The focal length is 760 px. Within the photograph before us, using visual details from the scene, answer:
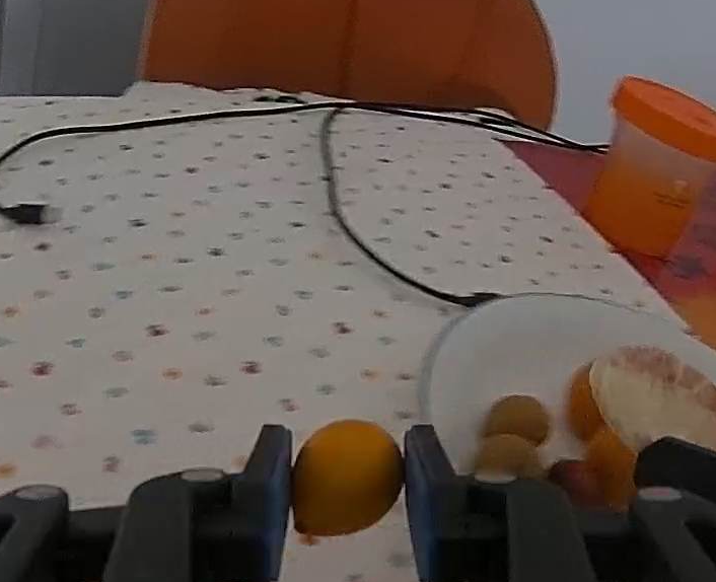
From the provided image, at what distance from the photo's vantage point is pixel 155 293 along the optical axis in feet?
1.114

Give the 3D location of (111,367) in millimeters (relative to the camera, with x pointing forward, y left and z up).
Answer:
(294, 100, -31)

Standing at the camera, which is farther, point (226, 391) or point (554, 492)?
point (226, 391)

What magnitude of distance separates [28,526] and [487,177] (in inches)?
19.66

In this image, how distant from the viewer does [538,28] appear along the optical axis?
0.806m

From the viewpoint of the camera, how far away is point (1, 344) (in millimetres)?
284

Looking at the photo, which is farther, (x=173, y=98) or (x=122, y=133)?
(x=173, y=98)

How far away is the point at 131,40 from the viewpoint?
1635 mm

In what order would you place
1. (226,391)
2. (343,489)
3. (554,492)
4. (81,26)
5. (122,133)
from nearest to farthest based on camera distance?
1. (554,492)
2. (343,489)
3. (226,391)
4. (122,133)
5. (81,26)

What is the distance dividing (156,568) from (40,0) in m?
1.691

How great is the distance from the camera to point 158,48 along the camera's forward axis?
0.623 metres

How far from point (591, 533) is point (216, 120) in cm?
46.1

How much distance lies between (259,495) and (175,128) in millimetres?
417

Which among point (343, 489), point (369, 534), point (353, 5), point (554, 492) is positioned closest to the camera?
point (554, 492)

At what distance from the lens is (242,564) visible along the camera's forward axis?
9.7 cm

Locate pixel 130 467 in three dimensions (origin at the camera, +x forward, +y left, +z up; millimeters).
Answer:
(255, 81, -63)

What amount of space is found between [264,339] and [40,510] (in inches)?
9.71

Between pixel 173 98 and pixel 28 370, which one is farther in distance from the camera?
pixel 173 98

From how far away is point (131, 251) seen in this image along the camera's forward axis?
360mm

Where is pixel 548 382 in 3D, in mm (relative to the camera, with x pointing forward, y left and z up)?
(336, -87, -42)

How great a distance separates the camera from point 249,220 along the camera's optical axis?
413mm

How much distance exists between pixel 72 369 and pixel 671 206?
0.410 meters

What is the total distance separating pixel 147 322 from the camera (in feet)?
1.057
